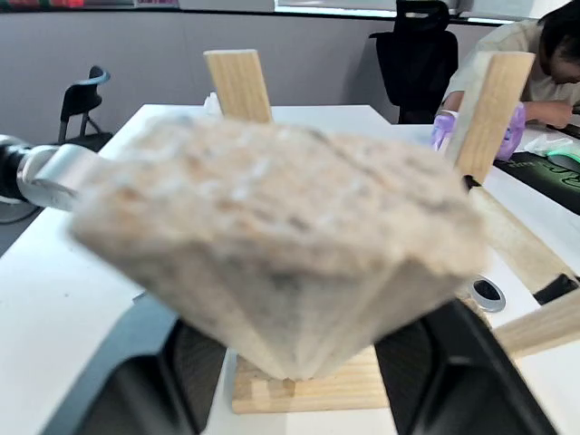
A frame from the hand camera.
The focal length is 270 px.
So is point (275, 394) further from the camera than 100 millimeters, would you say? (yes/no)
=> Yes.
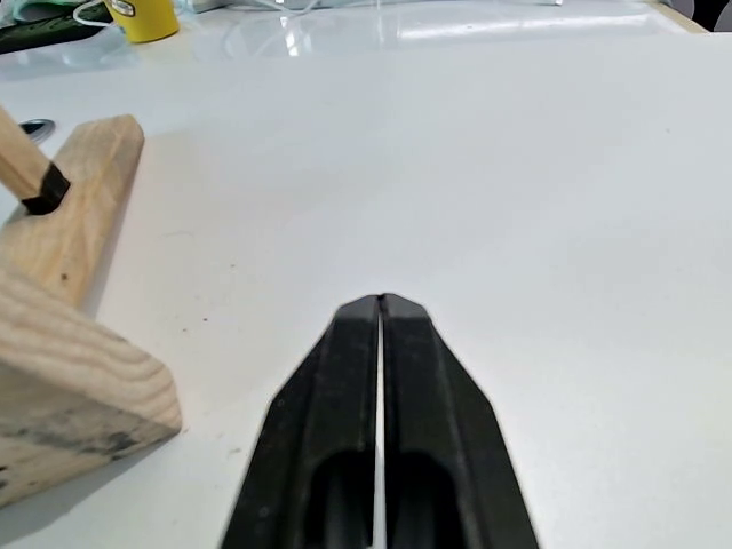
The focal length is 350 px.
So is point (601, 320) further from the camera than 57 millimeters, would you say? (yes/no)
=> Yes.
